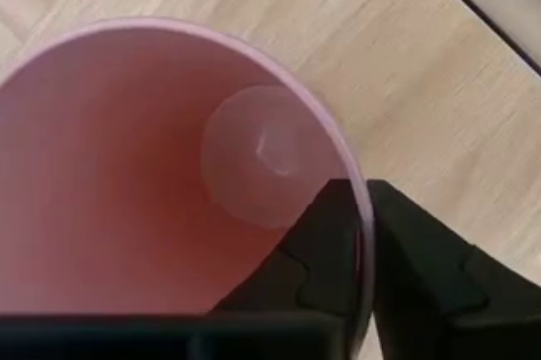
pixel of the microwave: not in this picture
